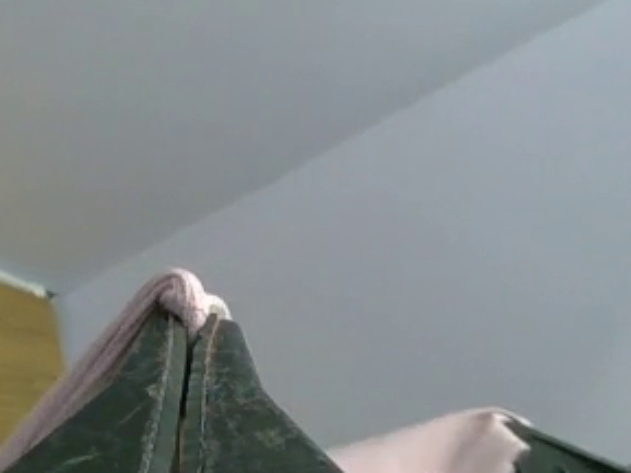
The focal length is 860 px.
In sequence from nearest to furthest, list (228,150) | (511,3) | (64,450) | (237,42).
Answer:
(64,450)
(237,42)
(511,3)
(228,150)

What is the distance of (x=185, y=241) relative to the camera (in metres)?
1.111

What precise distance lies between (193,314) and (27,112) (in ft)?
2.390

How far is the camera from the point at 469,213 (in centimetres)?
96.2

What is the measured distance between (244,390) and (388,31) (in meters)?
0.807

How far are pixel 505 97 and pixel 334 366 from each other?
0.358 meters

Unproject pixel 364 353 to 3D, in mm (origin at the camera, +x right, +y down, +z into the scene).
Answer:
(54, 132, 979)

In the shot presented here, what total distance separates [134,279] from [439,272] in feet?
1.332

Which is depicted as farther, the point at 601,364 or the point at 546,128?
the point at 546,128

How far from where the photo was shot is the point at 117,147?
2.973 ft

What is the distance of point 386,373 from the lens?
0.961 m

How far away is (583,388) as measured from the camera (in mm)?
865

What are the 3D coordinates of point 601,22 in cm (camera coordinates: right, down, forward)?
(30.4, -22.9, 94.9)

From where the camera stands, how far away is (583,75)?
0.944 metres

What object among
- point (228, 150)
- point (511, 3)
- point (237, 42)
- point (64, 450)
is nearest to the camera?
point (64, 450)

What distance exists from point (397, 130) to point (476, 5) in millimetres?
193

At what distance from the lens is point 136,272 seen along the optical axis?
1.119 metres

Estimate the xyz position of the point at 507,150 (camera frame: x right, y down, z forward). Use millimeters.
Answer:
(207, -95, 963)

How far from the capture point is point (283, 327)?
3.368ft

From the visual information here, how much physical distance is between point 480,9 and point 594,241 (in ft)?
0.857

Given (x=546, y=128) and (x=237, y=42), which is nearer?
(x=237, y=42)

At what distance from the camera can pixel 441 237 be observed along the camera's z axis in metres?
0.970

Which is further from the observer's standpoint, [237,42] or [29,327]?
[29,327]
